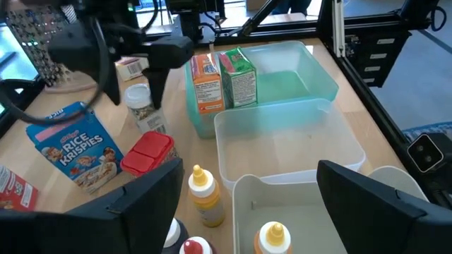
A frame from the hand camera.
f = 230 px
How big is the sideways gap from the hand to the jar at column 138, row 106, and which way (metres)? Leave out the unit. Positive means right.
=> -0.141
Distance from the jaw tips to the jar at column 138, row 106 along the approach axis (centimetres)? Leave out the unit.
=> 22.7
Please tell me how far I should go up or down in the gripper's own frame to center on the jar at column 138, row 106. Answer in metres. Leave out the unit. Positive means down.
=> 0.026
